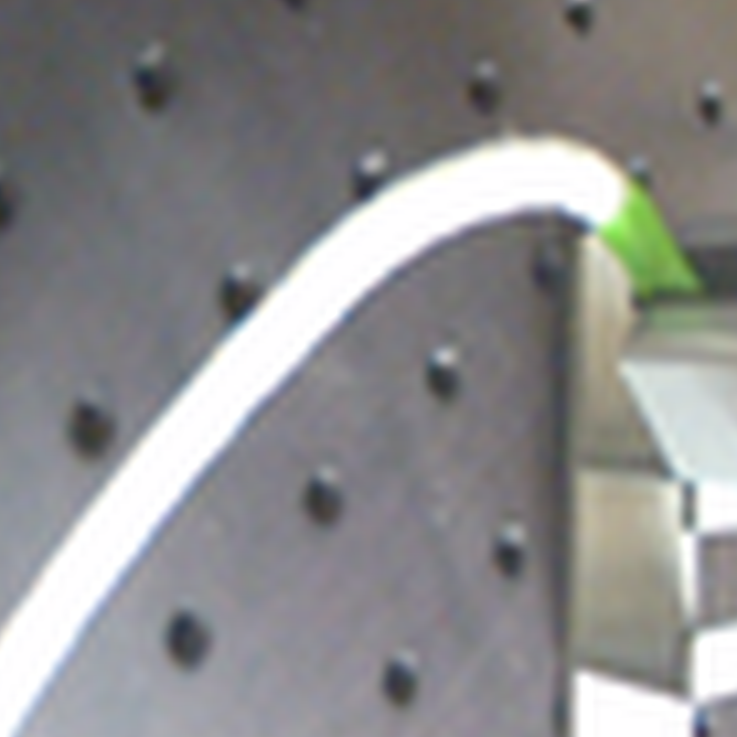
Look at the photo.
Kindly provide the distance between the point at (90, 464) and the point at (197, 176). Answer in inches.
1.3 inches
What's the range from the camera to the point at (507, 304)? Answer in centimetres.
17.5 centimetres
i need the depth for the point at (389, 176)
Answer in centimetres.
16.3 centimetres
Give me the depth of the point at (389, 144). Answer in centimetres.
16.3 centimetres
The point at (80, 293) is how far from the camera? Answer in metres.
0.138 metres
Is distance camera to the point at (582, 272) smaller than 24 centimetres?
Yes
